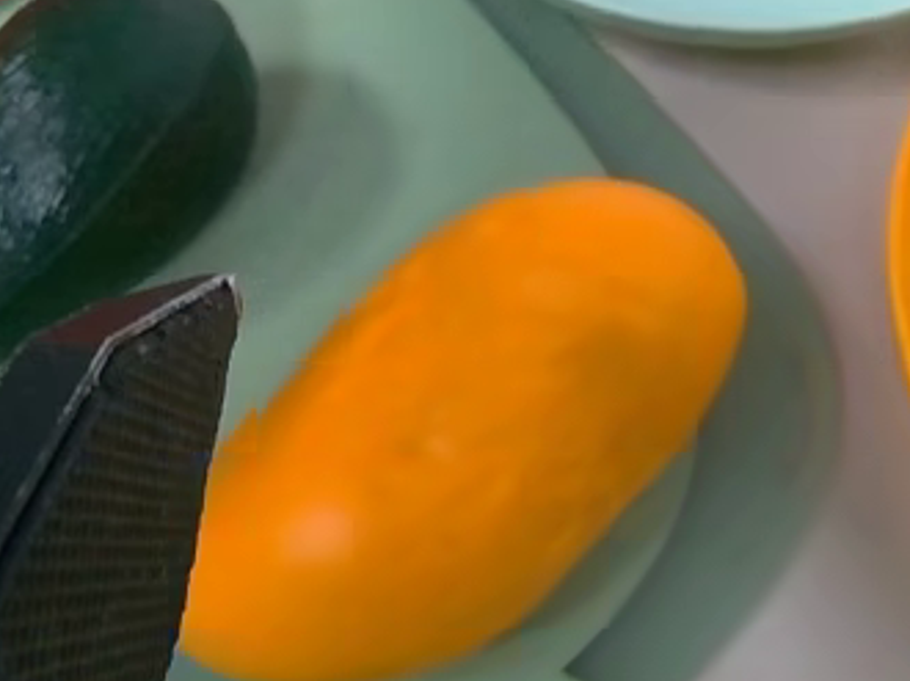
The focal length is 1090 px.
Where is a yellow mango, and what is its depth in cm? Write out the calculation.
Pixel: (475, 423)
Endpoints: (235, 677), (682, 204)
Apparent span = √((682 - 235)² + (677 - 204)²) = 651 px
Physical span ≈ 10.6 cm
Depth = focal length × physical span / apparent span = 1090 × 10.6 / 651 = 17.7 cm
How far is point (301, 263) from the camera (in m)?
0.239
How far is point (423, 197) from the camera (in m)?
0.244
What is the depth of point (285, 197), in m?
0.247
